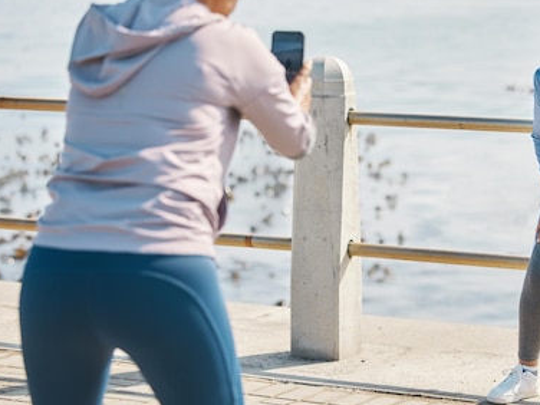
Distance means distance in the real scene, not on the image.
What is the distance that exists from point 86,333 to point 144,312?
161mm

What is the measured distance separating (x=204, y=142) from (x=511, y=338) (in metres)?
4.42

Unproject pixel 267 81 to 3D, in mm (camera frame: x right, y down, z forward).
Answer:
(-5, -265, 3585)

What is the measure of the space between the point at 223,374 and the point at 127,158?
1.65 ft

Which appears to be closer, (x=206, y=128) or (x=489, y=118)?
(x=206, y=128)

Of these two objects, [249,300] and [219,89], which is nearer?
[219,89]

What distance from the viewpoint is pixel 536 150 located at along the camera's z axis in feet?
20.7

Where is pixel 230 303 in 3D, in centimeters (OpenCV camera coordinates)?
(-21, 54, 869)

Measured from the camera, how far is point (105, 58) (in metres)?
3.58

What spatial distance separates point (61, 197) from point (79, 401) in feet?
1.50

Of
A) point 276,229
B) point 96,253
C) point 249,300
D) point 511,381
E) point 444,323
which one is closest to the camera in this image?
point 96,253

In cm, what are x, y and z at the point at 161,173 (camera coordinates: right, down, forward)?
(-23, -6, 350)

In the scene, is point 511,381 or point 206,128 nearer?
point 206,128

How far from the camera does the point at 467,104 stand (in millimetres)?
27789

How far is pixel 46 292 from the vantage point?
351 cm

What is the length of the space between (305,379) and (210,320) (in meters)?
3.52

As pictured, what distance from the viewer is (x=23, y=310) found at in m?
3.57

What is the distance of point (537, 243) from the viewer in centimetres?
639

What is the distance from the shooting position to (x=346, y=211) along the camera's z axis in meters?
7.20

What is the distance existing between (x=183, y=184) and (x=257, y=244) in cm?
398

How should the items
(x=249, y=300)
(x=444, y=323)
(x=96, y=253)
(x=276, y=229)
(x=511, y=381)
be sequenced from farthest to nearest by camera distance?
(x=276, y=229), (x=249, y=300), (x=444, y=323), (x=511, y=381), (x=96, y=253)

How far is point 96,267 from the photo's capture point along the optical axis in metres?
3.46

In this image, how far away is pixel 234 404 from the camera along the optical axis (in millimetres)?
3537
